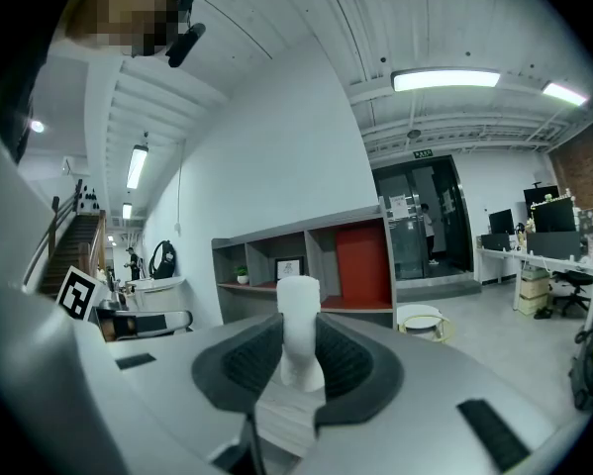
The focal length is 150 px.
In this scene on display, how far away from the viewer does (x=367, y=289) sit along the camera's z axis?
0.49 meters

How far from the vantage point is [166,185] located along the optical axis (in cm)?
195.9

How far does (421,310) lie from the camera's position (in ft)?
3.65

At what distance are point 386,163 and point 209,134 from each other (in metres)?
3.13

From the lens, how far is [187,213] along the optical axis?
1.37 metres

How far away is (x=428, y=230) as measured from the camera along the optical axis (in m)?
2.54

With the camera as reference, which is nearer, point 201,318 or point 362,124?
point 201,318

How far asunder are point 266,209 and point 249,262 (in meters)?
0.29

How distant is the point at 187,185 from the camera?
141.6 cm

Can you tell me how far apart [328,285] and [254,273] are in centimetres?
34.3

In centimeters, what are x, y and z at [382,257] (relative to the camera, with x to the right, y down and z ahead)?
(29.7, 6.9, 46.6)

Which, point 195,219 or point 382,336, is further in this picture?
point 195,219

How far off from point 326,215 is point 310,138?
0.40m

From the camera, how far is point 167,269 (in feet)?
4.83

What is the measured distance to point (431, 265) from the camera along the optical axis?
8.003ft

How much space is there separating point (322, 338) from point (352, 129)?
75.9 centimetres

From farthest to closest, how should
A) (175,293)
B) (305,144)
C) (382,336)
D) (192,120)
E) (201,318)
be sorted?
1. (192,120)
2. (201,318)
3. (175,293)
4. (305,144)
5. (382,336)

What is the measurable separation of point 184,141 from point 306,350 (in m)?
2.74

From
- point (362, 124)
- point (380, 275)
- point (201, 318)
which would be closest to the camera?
point (380, 275)

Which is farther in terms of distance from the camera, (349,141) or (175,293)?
(175,293)

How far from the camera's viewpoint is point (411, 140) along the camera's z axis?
2013 millimetres

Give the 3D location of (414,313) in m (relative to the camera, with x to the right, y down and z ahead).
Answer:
(1.123, 0.722, 1.095)

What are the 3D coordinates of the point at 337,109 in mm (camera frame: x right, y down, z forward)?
(194, -631, 586)
